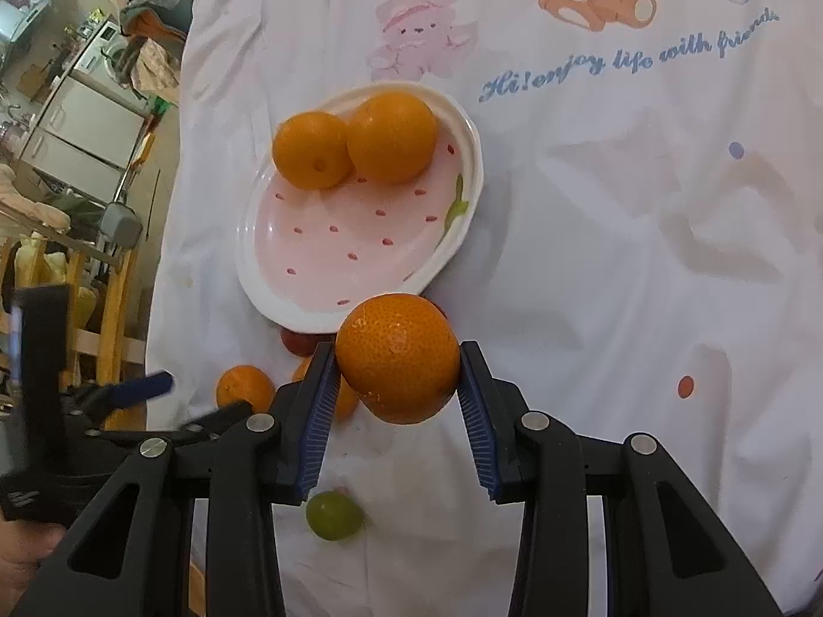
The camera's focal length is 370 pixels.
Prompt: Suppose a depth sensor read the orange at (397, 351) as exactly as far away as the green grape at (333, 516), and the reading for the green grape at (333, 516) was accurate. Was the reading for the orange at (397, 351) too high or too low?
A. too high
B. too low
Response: A

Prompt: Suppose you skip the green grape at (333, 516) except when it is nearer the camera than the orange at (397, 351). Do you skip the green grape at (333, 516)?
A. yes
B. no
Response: A

